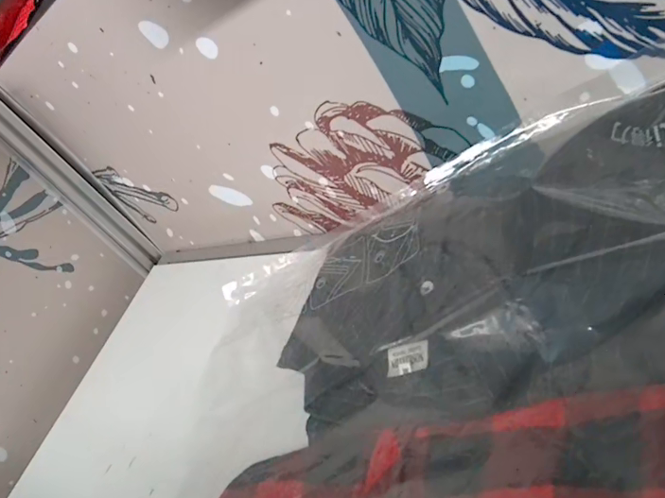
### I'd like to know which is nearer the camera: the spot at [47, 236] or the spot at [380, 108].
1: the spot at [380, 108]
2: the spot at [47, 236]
1

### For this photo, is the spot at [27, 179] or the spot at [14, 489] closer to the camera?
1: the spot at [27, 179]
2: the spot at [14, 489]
2

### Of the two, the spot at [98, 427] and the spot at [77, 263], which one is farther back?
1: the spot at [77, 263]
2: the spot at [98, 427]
1

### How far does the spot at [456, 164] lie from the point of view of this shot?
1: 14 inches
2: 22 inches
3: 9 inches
2

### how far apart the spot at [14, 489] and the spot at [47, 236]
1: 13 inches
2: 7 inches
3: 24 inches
1

